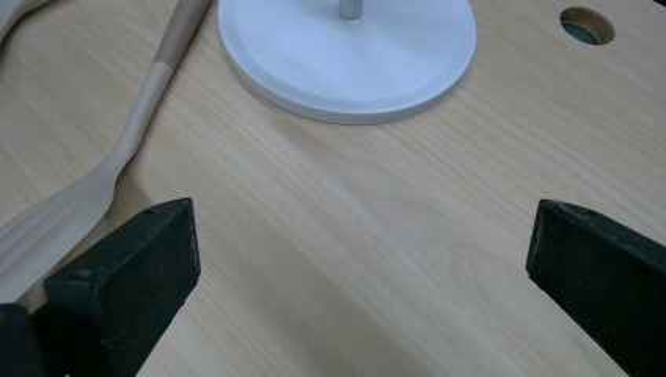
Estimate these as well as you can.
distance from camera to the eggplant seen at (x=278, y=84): No eggplant in view
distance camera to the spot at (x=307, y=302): 7.5 inches
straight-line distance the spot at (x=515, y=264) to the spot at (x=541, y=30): 8.7 inches
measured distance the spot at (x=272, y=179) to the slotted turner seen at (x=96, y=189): 4.0 inches
